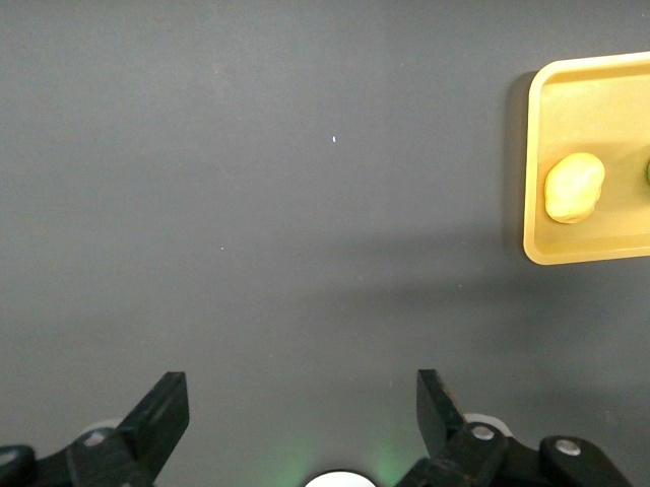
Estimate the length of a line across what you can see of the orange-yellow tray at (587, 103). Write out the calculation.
Actual size ≈ 26.1 cm
Opposite edges: (586, 59), (586, 260)
Size in pixels = 260 − 59 = 201 px
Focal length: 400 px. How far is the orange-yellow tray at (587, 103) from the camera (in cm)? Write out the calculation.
Depth = focal length × actual size / size in pixels = 400 × 26.1 / 201 = 51.9 cm
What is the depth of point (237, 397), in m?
0.63
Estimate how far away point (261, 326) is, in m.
0.60
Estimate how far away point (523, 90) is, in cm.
51.2
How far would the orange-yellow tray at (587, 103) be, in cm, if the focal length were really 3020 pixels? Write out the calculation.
Depth = focal length × actual size / size in pixels = 3020 × 26.1 / 201 = 392.1 cm
